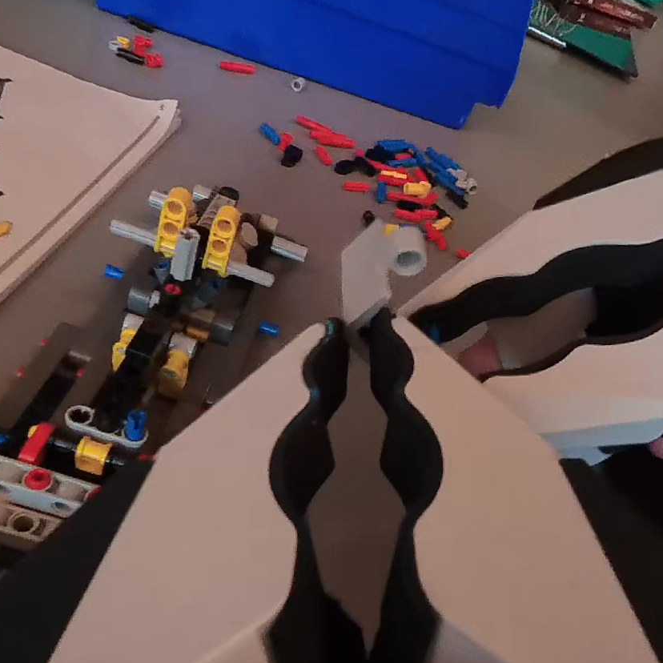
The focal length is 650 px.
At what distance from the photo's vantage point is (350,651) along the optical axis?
0.18 m

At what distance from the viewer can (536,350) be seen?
211 millimetres

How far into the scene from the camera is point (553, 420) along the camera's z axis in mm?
148

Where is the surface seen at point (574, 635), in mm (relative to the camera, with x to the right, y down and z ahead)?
(27, 34, 66)

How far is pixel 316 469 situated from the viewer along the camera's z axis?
4.05 inches

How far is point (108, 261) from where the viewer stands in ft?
0.92

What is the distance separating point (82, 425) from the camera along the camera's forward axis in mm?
184

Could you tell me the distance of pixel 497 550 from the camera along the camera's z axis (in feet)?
0.25

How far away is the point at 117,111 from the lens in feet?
1.21

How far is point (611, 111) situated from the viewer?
2.218ft
